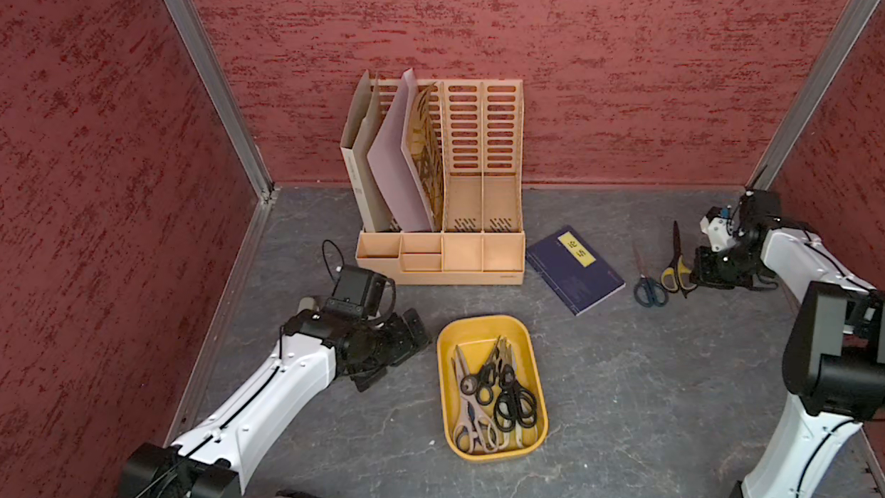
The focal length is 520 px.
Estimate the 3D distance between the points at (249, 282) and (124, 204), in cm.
31.7
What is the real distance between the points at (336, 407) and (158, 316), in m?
0.337
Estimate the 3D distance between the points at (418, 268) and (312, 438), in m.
0.365
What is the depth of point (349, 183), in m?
0.922
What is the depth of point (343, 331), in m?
0.603
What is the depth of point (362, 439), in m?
0.866
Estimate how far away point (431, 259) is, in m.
1.035
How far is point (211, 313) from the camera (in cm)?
106.6
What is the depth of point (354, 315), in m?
0.669
